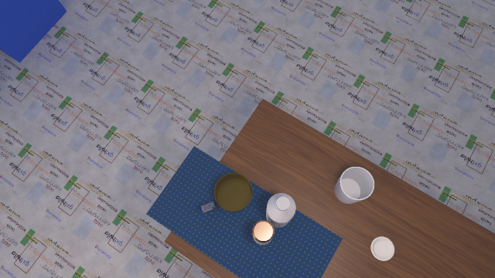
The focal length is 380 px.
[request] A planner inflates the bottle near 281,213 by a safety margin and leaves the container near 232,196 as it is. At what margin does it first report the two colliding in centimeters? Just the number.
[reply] 5
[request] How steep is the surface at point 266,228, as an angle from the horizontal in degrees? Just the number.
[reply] 1
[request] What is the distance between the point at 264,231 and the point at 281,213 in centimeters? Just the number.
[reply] 7
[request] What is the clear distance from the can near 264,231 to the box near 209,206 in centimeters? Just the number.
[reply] 12
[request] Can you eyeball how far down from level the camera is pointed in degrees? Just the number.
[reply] 72
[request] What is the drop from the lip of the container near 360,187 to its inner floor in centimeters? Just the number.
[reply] 11
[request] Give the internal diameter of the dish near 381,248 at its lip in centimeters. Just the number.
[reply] 5
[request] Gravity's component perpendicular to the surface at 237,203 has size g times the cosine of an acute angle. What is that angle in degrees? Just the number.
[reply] 0
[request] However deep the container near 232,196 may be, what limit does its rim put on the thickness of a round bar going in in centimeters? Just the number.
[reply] 10
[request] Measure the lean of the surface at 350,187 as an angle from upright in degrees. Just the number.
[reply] 90
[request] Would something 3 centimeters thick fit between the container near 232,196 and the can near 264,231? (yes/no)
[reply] yes
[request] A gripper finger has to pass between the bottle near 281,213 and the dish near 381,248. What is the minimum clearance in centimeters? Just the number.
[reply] 22
